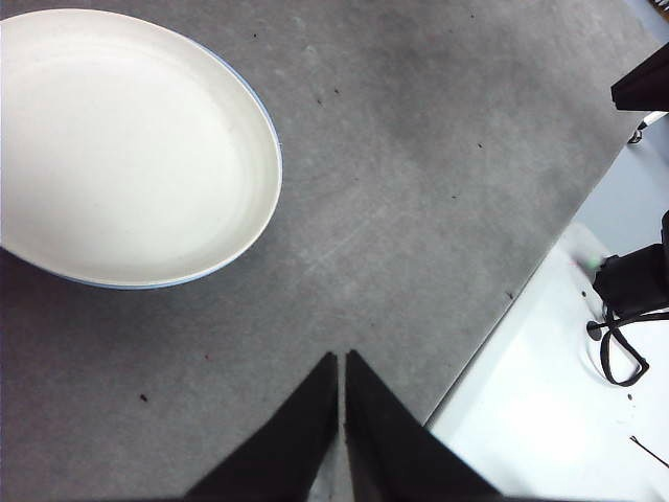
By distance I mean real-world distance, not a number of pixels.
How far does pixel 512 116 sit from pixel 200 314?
41.4cm

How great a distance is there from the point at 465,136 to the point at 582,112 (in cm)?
21.7

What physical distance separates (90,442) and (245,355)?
0.100 meters

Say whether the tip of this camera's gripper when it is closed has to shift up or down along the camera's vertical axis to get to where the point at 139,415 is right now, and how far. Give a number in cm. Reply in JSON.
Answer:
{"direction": "down", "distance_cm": 6.7}

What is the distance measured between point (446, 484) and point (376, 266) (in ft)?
1.064

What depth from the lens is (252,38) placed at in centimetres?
41.1

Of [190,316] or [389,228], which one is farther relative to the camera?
[389,228]

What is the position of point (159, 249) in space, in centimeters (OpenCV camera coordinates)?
(-11.3, -0.1, 29.3)

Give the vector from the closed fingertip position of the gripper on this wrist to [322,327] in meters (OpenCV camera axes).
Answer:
(-0.016, 0.027, 0.228)

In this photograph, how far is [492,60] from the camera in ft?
1.837

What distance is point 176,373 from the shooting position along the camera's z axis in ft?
0.975

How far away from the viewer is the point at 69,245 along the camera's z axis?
0.877 ft

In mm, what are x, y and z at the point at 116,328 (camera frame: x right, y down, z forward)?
(-138, 47, 291)

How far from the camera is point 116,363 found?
0.285m

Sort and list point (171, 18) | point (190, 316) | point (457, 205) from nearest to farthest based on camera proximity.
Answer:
1. point (190, 316)
2. point (171, 18)
3. point (457, 205)

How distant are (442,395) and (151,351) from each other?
219 millimetres

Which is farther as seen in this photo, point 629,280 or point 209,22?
point 629,280

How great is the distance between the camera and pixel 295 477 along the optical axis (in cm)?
7.1

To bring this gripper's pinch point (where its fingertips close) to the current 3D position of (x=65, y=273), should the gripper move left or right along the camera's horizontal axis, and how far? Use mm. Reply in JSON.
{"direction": "left", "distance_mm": 138}

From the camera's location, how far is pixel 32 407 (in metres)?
0.260

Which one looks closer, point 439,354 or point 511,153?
point 439,354

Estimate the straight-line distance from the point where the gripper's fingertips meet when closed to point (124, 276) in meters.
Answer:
0.186

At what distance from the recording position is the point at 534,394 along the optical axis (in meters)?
0.415

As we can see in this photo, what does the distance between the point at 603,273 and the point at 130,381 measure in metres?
0.463

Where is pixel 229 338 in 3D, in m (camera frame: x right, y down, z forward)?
(-0.076, 0.058, 0.319)

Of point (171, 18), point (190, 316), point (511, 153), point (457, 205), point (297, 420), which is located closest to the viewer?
point (297, 420)

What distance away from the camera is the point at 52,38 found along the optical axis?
288mm
